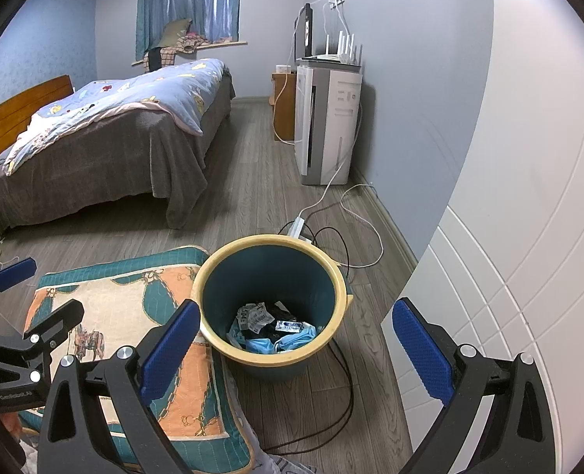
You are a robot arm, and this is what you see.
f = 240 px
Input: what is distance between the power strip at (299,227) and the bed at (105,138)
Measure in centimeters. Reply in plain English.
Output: Roughly 84 centimetres in a straight line.
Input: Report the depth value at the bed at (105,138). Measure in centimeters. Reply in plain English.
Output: About 66 centimetres from the camera.
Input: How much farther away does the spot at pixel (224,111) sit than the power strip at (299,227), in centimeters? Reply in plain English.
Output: The gap is 99 centimetres.
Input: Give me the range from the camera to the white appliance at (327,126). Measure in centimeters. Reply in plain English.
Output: Estimated at 95 centimetres.
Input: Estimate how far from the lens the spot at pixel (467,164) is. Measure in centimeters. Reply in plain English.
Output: 27 centimetres, roughly.
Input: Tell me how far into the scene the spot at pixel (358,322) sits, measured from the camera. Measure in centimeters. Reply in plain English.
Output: It's roughly 61 centimetres from the lens.
